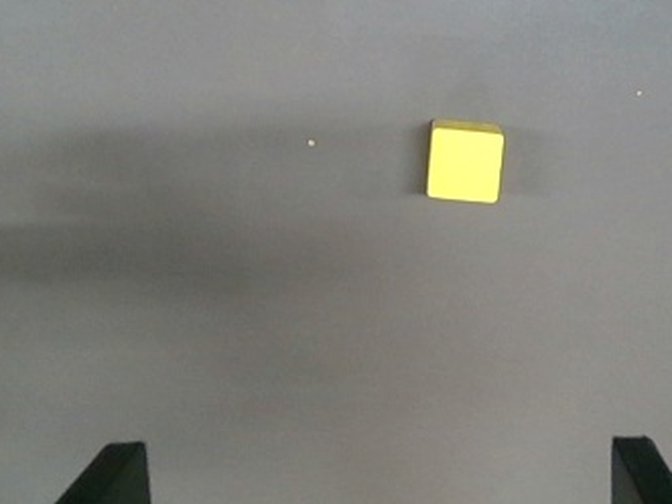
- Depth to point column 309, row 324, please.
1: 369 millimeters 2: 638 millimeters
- 2
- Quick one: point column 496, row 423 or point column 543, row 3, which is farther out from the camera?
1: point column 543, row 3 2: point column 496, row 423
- 2
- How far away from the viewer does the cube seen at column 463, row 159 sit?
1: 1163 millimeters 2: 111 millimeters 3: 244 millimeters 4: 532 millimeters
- 4
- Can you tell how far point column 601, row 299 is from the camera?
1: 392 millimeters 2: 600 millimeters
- 2
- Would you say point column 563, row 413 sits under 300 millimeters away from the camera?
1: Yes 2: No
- 2
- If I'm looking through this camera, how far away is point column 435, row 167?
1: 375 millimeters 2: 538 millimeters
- 2
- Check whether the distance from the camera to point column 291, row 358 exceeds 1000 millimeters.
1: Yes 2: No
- 2
